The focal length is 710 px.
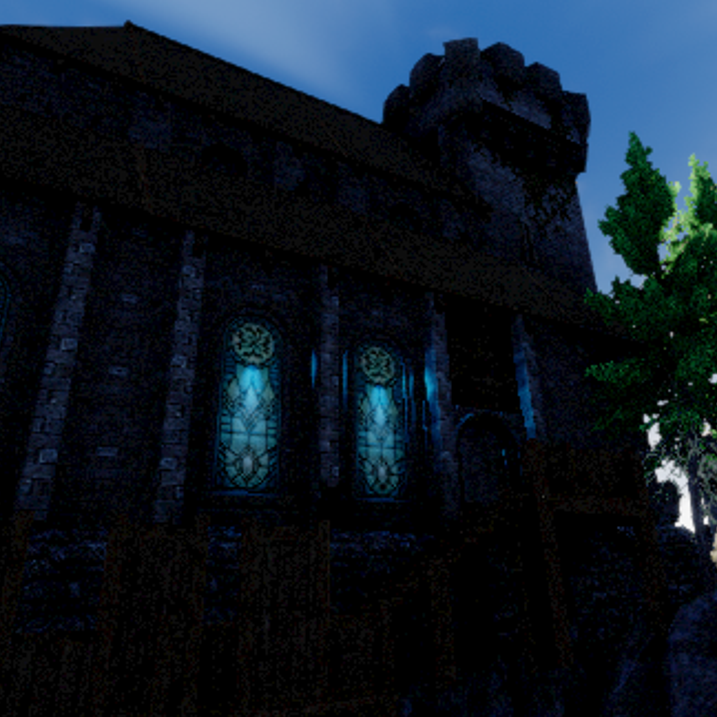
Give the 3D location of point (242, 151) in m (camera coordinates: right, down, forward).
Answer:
(-3.25, -6.10, 21.10)

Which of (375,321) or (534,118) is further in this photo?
(534,118)

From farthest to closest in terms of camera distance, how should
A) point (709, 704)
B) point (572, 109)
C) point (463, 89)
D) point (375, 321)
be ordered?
point (572, 109) → point (463, 89) → point (375, 321) → point (709, 704)

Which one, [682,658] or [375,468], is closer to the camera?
[682,658]

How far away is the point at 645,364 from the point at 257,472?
9981 mm

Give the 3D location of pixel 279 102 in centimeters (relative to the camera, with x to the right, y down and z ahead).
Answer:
(-261, -894, 2472)

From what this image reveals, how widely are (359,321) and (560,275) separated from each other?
12.4m

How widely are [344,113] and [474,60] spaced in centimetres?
569

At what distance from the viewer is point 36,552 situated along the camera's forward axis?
12115 millimetres

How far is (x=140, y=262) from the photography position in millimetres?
15100

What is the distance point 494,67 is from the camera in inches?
1119

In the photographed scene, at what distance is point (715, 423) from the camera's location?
1708 centimetres

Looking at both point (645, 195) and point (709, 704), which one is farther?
point (645, 195)

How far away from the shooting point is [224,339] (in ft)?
50.7

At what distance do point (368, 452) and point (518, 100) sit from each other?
62.4 ft

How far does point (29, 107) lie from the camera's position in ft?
60.9

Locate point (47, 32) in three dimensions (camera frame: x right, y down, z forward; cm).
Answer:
(-807, -879, 1996)

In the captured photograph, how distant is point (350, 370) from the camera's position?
16540 millimetres

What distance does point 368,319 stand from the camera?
17308 mm

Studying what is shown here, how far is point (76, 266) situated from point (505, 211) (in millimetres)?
16673

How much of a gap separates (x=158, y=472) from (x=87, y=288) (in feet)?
11.8

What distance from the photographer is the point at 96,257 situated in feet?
48.2

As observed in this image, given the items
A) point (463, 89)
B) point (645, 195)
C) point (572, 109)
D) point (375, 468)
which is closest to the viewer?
point (375, 468)
